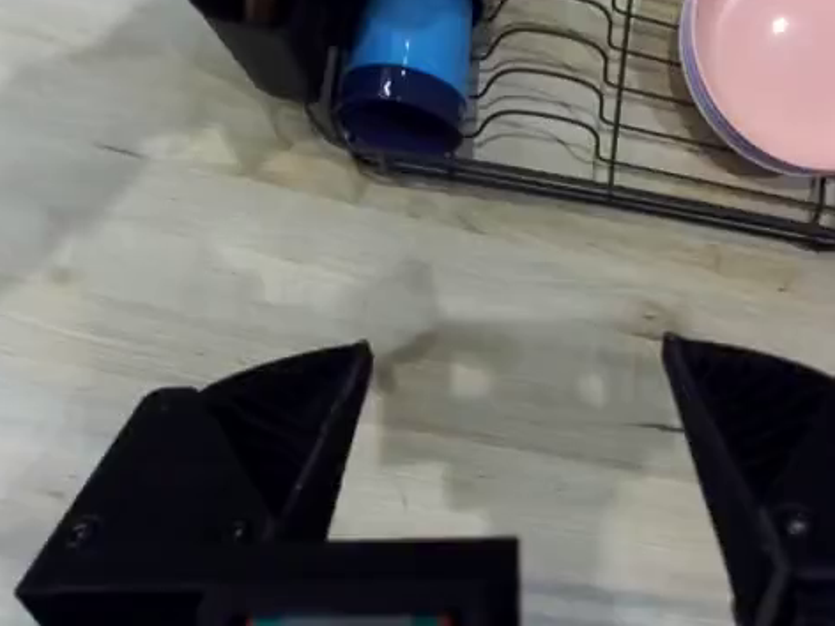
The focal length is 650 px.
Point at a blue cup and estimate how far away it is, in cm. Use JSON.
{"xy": [404, 87], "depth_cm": 34.1}
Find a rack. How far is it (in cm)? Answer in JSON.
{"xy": [584, 129], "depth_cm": 45.0}
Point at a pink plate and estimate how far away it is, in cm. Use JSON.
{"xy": [812, 53], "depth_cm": 44.0}
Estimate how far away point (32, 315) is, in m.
0.389
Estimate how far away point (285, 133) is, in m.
0.421
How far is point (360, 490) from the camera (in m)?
0.407
